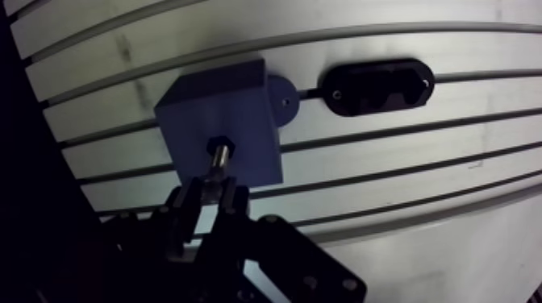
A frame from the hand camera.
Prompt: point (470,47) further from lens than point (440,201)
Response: No

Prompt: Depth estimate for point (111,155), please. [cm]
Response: 29.2 centimeters

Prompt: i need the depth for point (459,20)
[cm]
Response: 21.7 centimeters

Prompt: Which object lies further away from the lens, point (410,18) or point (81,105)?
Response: Point (81,105)

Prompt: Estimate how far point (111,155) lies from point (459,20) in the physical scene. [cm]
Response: 36.2 centimeters

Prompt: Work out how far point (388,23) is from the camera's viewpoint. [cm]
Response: 22.6 centimeters

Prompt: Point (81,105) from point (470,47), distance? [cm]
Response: 37.8 centimeters

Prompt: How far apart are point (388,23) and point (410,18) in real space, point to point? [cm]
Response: 2.2 centimeters

